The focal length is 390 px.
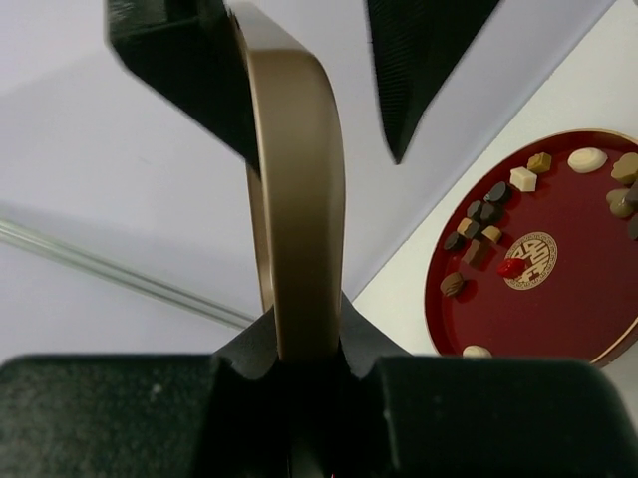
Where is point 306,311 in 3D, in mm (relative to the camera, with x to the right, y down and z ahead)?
(-3, 13, 74)

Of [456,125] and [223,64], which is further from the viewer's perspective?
[456,125]

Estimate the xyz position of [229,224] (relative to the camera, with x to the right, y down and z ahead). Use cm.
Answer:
(-16.9, -3.1, 73.4)

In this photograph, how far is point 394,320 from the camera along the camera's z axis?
63.7cm

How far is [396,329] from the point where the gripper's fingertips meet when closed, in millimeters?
502

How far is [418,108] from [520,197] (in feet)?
1.374

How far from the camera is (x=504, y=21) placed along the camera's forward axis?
21.09 inches

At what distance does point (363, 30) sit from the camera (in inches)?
21.35

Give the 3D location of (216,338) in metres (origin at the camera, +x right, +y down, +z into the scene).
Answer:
(-0.217, 0.204, 0.823)

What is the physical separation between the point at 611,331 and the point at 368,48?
0.455 meters

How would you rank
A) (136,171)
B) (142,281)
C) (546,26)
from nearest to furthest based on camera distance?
(546,26), (136,171), (142,281)

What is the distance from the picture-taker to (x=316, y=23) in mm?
537

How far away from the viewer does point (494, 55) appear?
1.838 feet

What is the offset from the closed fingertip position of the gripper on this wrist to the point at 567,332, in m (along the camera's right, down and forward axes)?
(0.234, 0.067, 0.212)

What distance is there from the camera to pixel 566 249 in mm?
398

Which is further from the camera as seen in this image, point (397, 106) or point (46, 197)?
point (46, 197)

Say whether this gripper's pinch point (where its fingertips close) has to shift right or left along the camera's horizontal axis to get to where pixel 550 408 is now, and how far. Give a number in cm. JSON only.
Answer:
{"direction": "right", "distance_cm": 2.2}

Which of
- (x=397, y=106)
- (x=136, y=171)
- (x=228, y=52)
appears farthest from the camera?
(x=136, y=171)

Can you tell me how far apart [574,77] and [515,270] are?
0.274 meters

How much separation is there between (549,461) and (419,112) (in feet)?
0.394

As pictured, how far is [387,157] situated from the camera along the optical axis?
653 millimetres

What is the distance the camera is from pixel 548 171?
0.465 metres

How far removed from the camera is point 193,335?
0.800 meters

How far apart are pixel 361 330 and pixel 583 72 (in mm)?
564

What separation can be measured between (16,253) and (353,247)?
0.634m

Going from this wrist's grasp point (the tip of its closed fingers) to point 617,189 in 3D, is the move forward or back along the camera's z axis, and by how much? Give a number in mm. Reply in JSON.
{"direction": "forward", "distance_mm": 224}

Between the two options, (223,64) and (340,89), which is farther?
(340,89)
